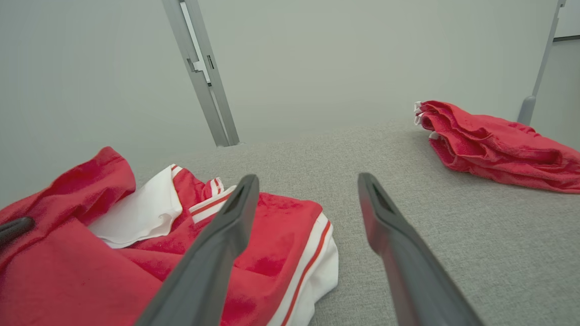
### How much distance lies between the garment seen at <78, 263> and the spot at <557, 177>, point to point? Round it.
Around 44 centimetres.

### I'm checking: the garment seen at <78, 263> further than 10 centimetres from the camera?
Yes

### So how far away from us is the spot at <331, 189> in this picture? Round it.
It's 30 centimetres away.

